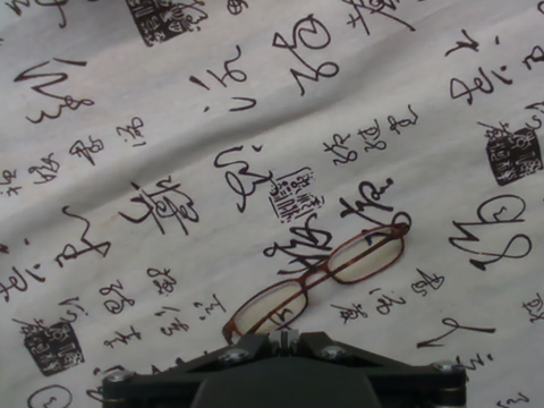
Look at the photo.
| printed cloth pixel | <154, 135> |
